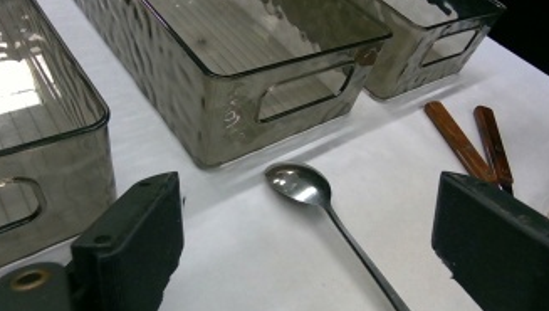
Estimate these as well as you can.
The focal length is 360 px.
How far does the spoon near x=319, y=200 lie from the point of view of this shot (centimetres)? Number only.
23.6
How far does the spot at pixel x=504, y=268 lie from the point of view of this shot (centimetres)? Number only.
7.4
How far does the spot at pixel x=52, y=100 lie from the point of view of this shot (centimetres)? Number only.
24.5
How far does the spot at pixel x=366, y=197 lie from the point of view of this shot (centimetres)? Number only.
25.6
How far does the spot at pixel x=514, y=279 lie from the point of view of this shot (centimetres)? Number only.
7.2
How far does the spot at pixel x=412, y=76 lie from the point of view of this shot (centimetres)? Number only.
33.6
